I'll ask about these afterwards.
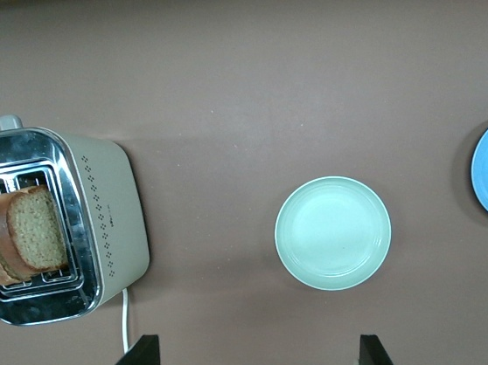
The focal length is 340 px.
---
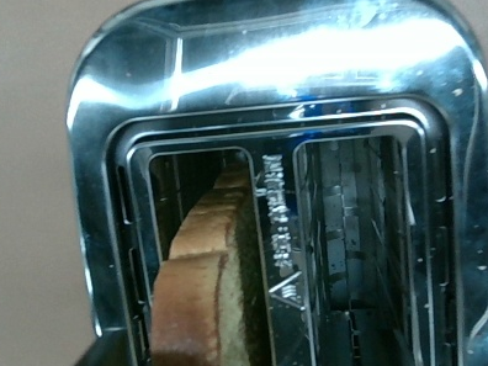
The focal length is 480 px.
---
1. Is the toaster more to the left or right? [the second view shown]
right
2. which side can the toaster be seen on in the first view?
left
